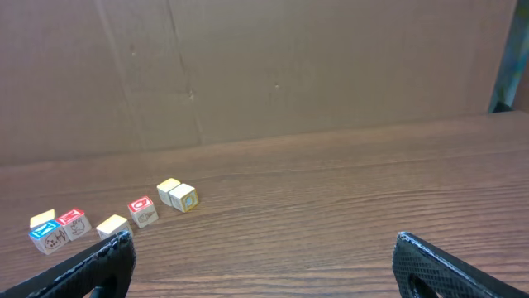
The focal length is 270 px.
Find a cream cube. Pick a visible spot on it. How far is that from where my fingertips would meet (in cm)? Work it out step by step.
Where the fingertips would meet: pixel (261, 246), depth ~ 9.5 cm
Cream cube: pixel (184, 198), depth ~ 41.2 cm
Forward = object depth - fingertip depth = 41.2 - 9.5 = 31.7 cm
Right of the fingertips ~ -11.9 cm
Down from the fingertips ~ 4.2 cm
Straight-line distance = sqrt(forward**2 + right**2 + down**2) = sqrt(31.7**2 + (-11.9)**2 + 4.2**2) = 34.1 cm
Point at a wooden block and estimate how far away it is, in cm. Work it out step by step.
Location: (142, 209)
Opposite edges: (137, 199), (149, 223)
Apparent span = sqrt((149 - 137)**2 + (223 - 199)**2) = 27 px
True span ~ 4.0 cm
Depth = focal length * true span / apparent span = 270 * 4.0 / 27 = 40.0 cm
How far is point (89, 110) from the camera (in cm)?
62.2
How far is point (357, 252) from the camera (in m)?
0.310
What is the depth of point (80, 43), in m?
0.557
